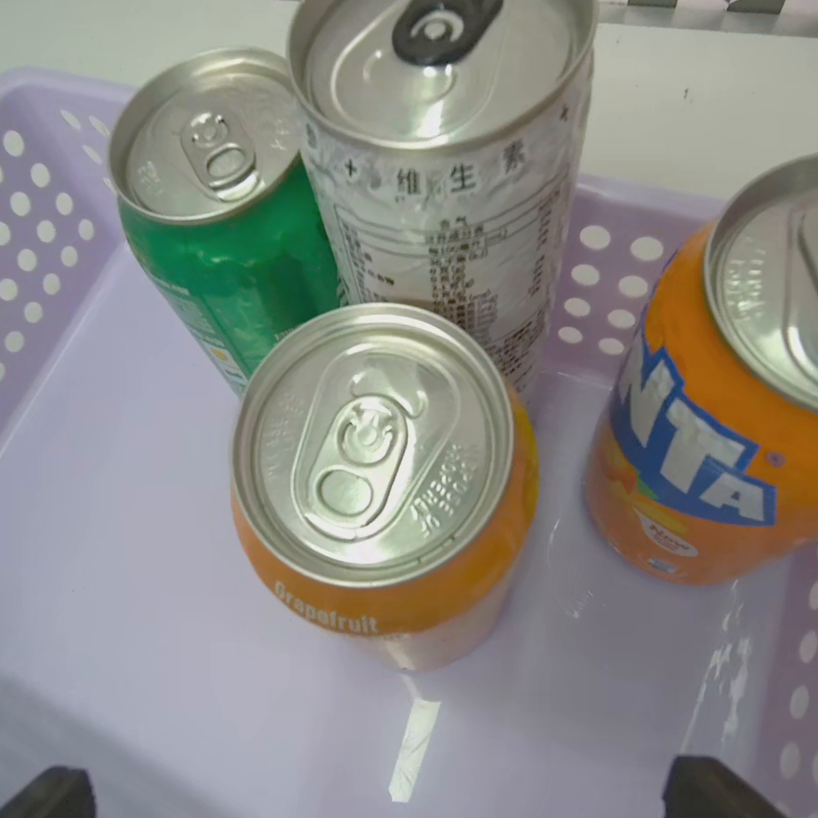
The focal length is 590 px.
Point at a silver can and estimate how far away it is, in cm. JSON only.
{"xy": [440, 35], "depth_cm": 11.2}
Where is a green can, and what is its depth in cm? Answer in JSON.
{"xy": [210, 177], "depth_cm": 14.5}
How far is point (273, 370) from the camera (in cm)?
12.4
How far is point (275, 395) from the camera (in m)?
0.122
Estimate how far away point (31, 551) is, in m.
0.245
